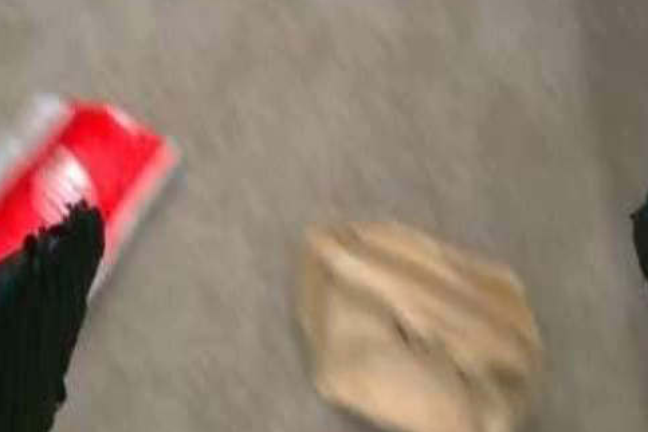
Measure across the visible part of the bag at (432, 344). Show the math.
Physical size ~ 15.9 cm
Opposite edges: (296, 287), (532, 386)
Size in pixels = sqrt((532 - 296)**2 + (386 - 287)**2) = 256 px
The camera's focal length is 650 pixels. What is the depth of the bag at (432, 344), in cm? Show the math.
Distance = focal length * physical size / size in pixels = 650 * 15.9 / 256 = 40.4 cm
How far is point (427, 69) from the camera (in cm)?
54.9
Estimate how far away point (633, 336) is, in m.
0.443
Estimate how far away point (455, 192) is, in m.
0.497
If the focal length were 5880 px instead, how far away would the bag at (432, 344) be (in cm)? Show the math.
Distance = focal length * physical size / size in pixels = 5880 * 15.9 / 256 = 365.2 cm
